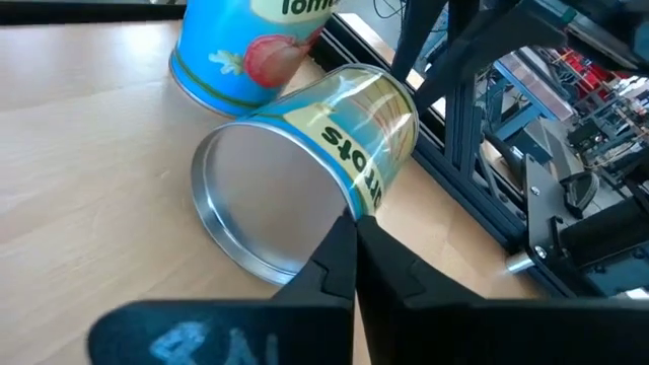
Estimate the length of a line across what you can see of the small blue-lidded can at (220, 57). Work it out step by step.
True size ~ 7.0 cm
Opposite edges: (170, 57), (304, 57)
Size in pixels = 304 - 170 = 134 px
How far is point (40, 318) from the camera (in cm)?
9.2
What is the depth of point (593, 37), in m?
0.149
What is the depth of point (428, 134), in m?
0.273
